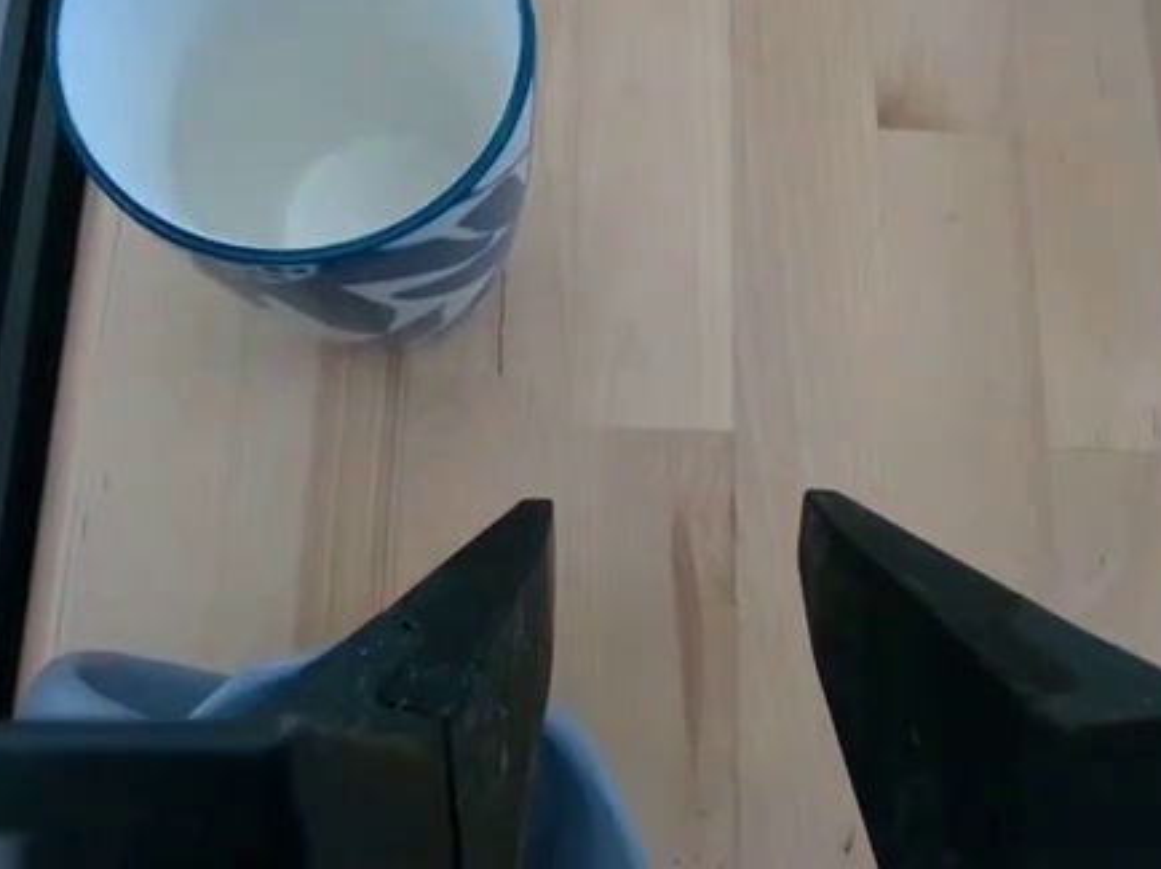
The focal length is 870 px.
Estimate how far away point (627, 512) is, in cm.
24.5
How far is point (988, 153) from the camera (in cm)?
27.4
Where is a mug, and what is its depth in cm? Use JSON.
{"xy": [292, 44], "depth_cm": 20.1}
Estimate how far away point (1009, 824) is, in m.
0.061
